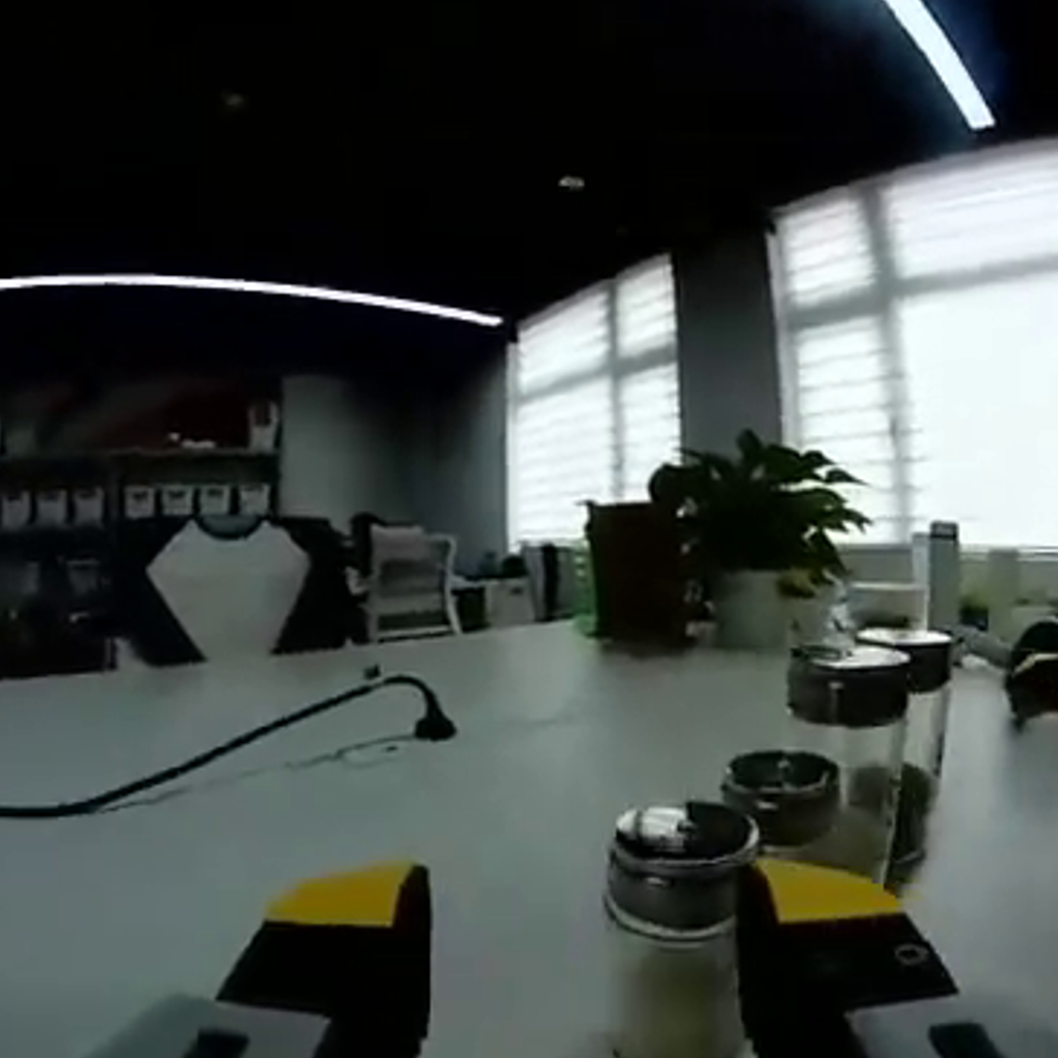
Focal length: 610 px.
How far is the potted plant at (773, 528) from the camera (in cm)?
106.8
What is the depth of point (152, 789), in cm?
36.3
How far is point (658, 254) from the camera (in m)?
3.25
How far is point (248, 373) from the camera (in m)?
4.35
